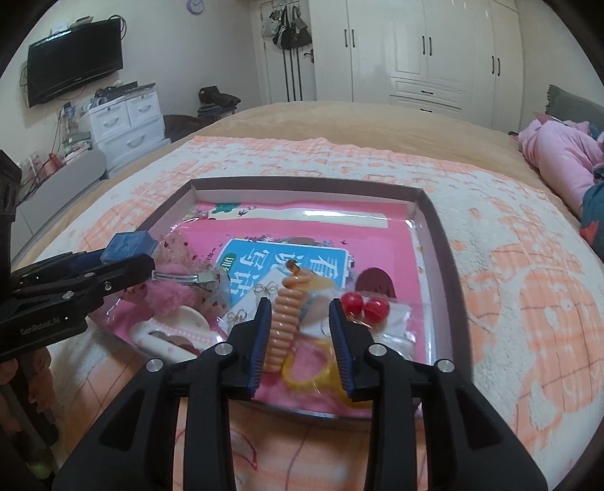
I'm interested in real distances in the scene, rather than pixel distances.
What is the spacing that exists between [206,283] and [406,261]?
0.174 metres

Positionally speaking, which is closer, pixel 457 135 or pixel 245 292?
pixel 245 292

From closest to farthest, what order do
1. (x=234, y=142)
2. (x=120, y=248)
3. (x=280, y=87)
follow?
(x=120, y=248)
(x=234, y=142)
(x=280, y=87)

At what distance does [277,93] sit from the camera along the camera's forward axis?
2.722 metres

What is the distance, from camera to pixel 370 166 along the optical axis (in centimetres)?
35.3

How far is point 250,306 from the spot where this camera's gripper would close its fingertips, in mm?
49

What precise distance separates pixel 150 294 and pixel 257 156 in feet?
1.200

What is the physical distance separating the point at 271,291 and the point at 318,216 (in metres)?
0.122

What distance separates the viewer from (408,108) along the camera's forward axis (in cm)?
114.4

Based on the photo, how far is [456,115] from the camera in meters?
1.703

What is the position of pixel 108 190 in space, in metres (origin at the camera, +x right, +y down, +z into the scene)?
(-0.492, -0.150, 0.434)

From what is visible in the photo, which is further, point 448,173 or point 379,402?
point 448,173

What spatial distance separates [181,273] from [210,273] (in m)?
0.022

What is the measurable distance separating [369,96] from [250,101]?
1.592m

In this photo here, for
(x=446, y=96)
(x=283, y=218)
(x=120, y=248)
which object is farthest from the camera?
(x=446, y=96)

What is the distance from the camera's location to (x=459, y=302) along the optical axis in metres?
0.126

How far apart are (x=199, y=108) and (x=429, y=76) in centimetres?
235.7

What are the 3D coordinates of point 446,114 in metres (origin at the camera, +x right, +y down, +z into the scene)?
(1.524, -1.394, 1.753)

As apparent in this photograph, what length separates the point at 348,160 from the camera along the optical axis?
37.6 centimetres

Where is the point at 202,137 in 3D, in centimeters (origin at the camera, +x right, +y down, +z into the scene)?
(-31.0, -35.3, 63.5)

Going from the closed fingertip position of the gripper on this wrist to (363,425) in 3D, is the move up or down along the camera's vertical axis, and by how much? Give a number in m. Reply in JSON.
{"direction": "down", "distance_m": 0.069}

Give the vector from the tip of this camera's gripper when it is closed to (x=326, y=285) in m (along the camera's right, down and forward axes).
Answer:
(0.017, -0.011, 0.027)

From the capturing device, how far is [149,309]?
148mm

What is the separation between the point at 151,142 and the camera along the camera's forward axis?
3.968 ft

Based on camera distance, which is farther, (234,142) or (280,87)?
(280,87)

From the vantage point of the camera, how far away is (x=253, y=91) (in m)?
2.635

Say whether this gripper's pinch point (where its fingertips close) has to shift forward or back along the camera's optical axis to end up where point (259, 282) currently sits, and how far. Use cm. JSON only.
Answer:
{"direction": "forward", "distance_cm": 4.5}
